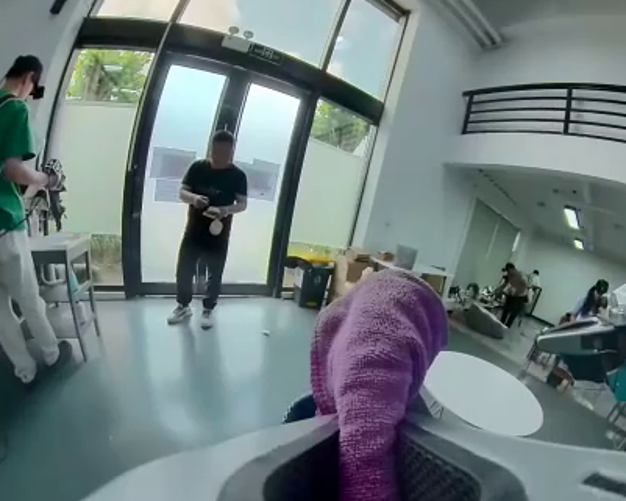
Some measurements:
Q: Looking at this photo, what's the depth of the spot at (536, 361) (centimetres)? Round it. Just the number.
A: 191
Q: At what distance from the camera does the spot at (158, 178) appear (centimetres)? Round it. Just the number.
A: 216
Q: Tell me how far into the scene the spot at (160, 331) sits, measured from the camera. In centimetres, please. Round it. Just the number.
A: 176
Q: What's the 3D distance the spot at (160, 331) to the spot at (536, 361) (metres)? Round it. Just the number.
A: 4.11
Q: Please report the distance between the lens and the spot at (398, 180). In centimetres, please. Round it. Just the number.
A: 296
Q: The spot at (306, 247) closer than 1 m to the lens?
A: No.
